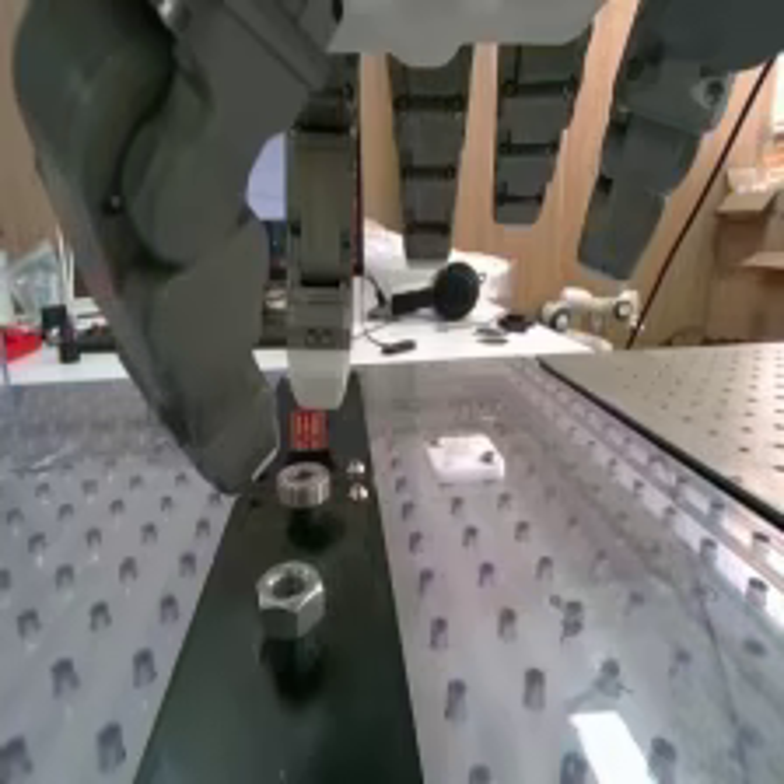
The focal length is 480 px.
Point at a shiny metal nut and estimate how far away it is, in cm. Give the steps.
Location: (292, 600)
Opposite edges: (259, 606), (324, 595)
Span in the image = sqrt((324 - 259)^2 + (606 - 595)^2) = 66 px
Physical span ≈ 1.8 cm
Distance from the camera = focal length * physical span / span in the image = 480 * 1.8 / 66 = 13.1 cm
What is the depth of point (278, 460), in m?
0.26
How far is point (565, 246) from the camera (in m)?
2.68
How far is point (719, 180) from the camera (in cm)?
279.5
